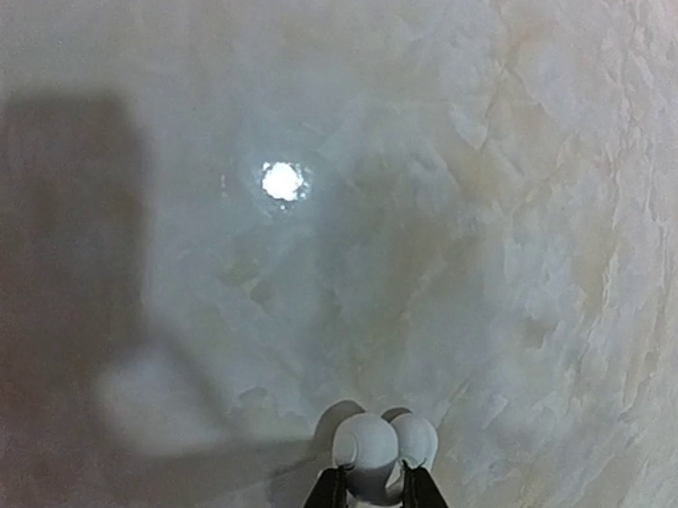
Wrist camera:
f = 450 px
Operator: I'd like the distance from the camera to the spot at column 52, row 106. (in mm) Format: JSON
Robot: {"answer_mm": 73}
Operator: Tell me if the spot at column 85, row 155 is beyond 58 millimetres from the camera. Format: JSON
Robot: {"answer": true}
Operator: I'm trying to tell which is farther from the camera, the spot at column 657, row 244 or the spot at column 327, row 44. Format: JSON
Robot: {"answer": "spot at column 657, row 244"}
Operator: Straight-line distance, the spot at column 168, row 364 to the spot at column 52, row 106, in mm? Format: JSON
Robot: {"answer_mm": 58}
